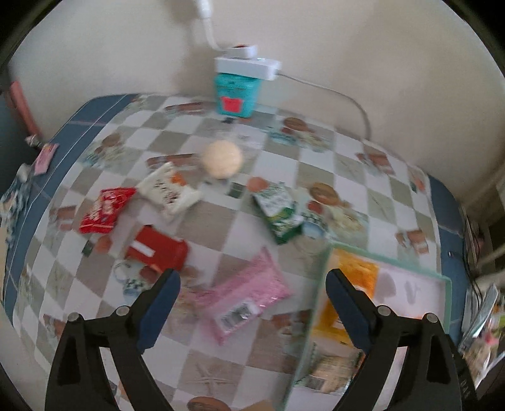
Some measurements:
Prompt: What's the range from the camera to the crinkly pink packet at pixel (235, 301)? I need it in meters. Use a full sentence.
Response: Looking through the camera, the crinkly pink packet at pixel (235, 301) is about 0.174 meters away.

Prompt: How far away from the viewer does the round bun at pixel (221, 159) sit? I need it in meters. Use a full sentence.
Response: Measured from the camera, the round bun at pixel (221, 159) is 0.252 meters away.

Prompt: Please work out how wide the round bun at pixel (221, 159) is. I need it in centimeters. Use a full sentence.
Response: The width of the round bun at pixel (221, 159) is 5.5 centimeters.

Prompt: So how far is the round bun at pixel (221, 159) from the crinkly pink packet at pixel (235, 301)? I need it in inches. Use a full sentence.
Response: The distance separating the round bun at pixel (221, 159) and the crinkly pink packet at pixel (235, 301) is roughly 7.0 inches.

